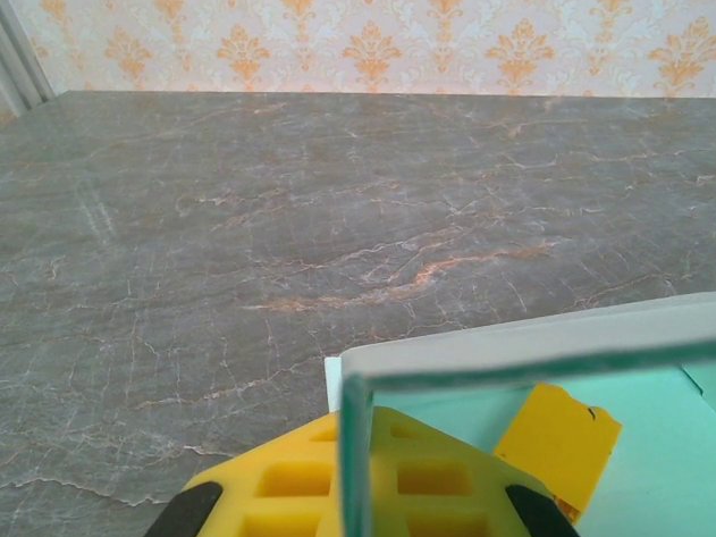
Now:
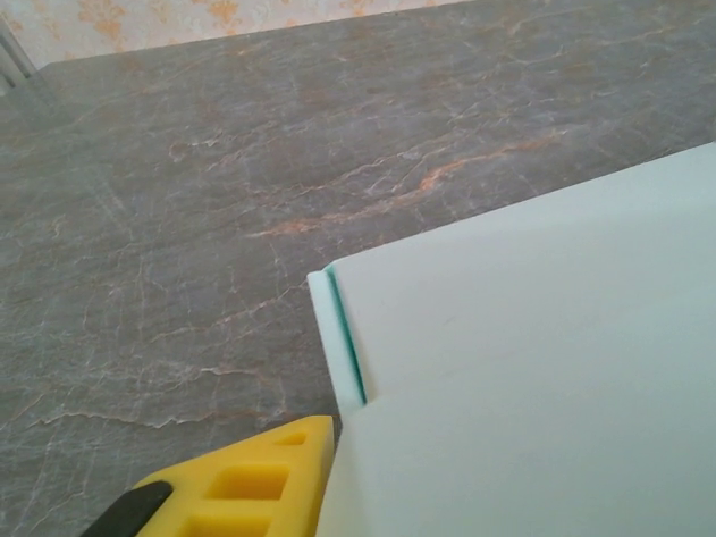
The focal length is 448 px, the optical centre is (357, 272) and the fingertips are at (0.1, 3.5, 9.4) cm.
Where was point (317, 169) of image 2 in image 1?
[318, 246]
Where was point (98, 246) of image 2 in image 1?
[94, 296]
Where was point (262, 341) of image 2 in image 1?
[248, 423]
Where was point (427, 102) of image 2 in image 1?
[429, 193]
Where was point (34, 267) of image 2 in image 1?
[26, 309]
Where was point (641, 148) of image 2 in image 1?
[621, 271]
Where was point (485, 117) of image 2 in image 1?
[481, 217]
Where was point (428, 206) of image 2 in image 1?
[421, 302]
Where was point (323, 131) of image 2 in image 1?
[328, 206]
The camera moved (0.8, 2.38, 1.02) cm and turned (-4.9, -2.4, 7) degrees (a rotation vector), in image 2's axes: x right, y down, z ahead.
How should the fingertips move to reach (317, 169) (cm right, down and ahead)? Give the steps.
In image 1: (318, 246)
Lens distortion: small
Without the rotation = (318, 246) rotated by (4.9, 2.4, -7) degrees = (331, 211)
Parallax in y = 211 - 169 = 42 px
Pixels from centre = 211 - 272 = -61 px
Depth = (focal length · move down - pixels from centre · move ahead) / parallax = (448 · 2.38 - (-61) · 1.02) / 42 = (1066.24 - (-62.22)) / 42 = 1128.46 / 42 = 26.9 cm
Right of the camera = (x - centre x) · depth / focal length = (317 - 357) · 26.9 / 448 = -2.4 cm
Down from the camera = (y - centre y) · depth / focal length = (169 - 272) · 26.9 / 448 = -6.2 cm
Offset = (right, down, depth) - fingertips = (-2.4, -6.2, 26.9) - (0.1, 3.5, 9.4) = (-2.5, -9.7, 17.5) cm
Between the fingers? no
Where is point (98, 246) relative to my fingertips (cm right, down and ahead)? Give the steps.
In image 1: (94, 296)
Lens distortion: small
Without the rotation = (94, 296) rotated by (4.9, 2.4, -7) degrees = (122, 288)
Parallax in y = 288 - 246 = 42 px
Pixels from centre = 288 - 272 = 16 px
Depth = (focal length · move down - pixels from centre · move ahead) / parallax = (448 · 2.38 - 16 · 1.02) / 42 = (1066.24 - 16.32) / 42 = 1049.92 / 42 = 25.0 cm
Right of the camera ≈ -14.6 cm
Down from the camera ≈ -1.4 cm
Offset = (right, down, depth) - fingertips = (-14.6, -1.4, 25.0) - (0.1, 3.5, 9.4) = (-14.7, -4.9, 15.6) cm
Between the fingers? no
